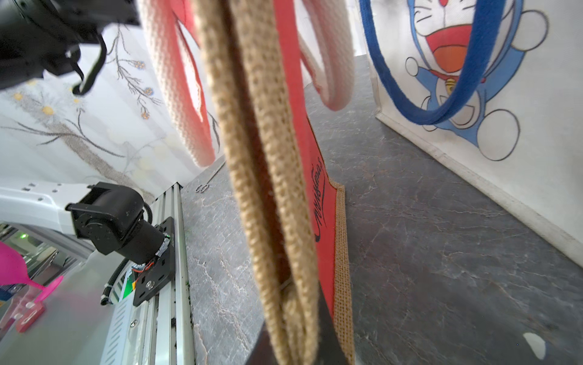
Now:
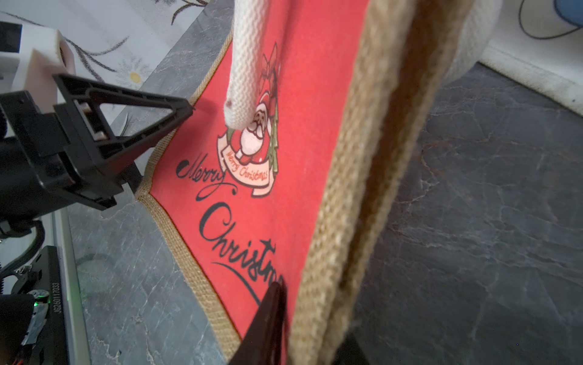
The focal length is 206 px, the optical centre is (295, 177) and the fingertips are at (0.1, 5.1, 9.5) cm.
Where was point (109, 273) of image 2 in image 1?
[204, 230]
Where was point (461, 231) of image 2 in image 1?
[380, 205]
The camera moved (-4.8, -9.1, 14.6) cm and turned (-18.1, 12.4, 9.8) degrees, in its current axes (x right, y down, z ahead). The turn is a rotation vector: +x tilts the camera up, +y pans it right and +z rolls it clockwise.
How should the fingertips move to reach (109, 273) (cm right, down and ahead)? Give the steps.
Same point in image 1: (204, 230)
Lens distortion: small
Corrected for the turn = (204, 230) rotated by (18.1, -12.4, -9.8) degrees = (156, 186)
Shift in y = 186 - 273 = -87 px
Pixels from centre = 186 - 177 = 9 px
Depth = (focal length * move down - pixels from centre * move ahead) / shift = (206 * (-9.1) - 9 * 14.6) / (-87) = (-1874.6 - 131.4) / (-87) = -2006 / (-87) = 23.1 cm
Right of the camera ~ -21.0 cm
Down from the camera ~ 10.1 cm
Offset = (right, down, depth) - fingertips = (-21.0, 10.1, 23.1) - (0.1, 5.1, 9.5) = (-21.1, 5.0, 13.6) cm
Between the fingers? no
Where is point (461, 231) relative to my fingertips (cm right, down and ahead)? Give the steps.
Same point in image 1: (380, 205)
Lens distortion: small
Corrected for the turn = (380, 205) rotated by (18.1, -12.4, -9.8) degrees = (330, 129)
Shift in x = 330 - 461 = -131 px
Pixels from centre = 330 - 295 = 35 px
Depth = (focal length * move right - pixels from centre * move ahead) / shift = (206 * (-4.8) - 35 * 14.6) / (-131) = (-988.8 - 511) / (-131) = -1499.8 / (-131) = 11.4 cm
Right of the camera = (x - centre x) * depth / focal length = (461 - 295) * 11.4 / 206 = 9.2 cm
Down from the camera = (y - centre y) * depth / focal length = (231 - 177) * 11.4 / 206 = 3.0 cm
Offset = (right, down, depth) - fingertips = (9.2, 3.0, 11.4) - (0.1, 5.1, 9.5) = (9.1, -2.1, 1.9) cm
Between the fingers? no
